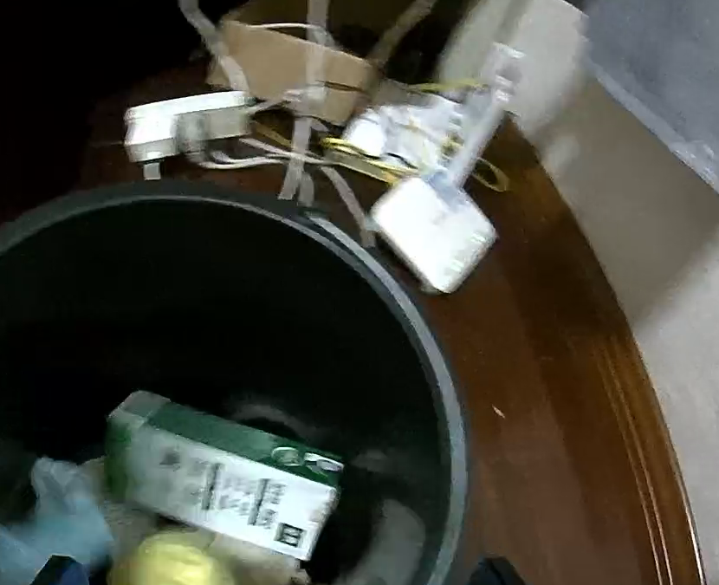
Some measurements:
[request] the green-and-white carton near column 223, row 475 further from lens than the dark bin near column 444, row 375
Return a boolean.
[reply] True
[request] the point at column 602, row 490 further from lens than the point at column 250, row 95
Return a boolean.
[reply] False
[request] the point at column 273, row 187 further from lens than the point at column 633, row 428
Return a boolean.
[reply] True
[request] the point at column 283, row 510 further from lens than the point at column 652, row 259
Return a boolean.
[reply] False
